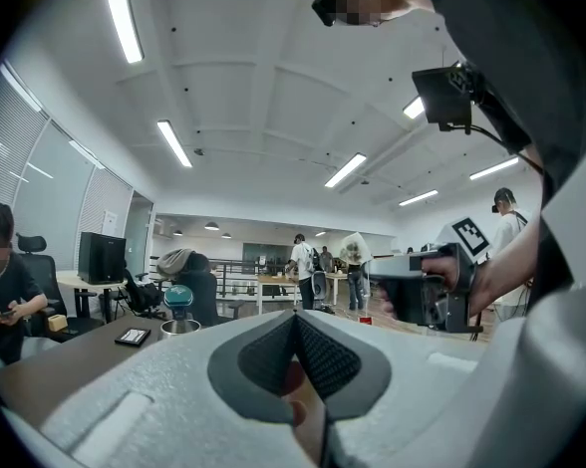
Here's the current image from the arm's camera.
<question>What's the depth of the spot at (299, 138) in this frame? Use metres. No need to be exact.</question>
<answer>3.03</answer>
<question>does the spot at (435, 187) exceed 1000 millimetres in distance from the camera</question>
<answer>Yes.</answer>
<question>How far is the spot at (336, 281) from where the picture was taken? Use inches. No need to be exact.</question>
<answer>144</answer>
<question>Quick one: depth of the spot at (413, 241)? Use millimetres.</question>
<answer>4575</answer>
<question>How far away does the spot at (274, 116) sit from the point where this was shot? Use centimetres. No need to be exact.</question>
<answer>249</answer>
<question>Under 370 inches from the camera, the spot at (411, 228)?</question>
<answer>Yes.</answer>
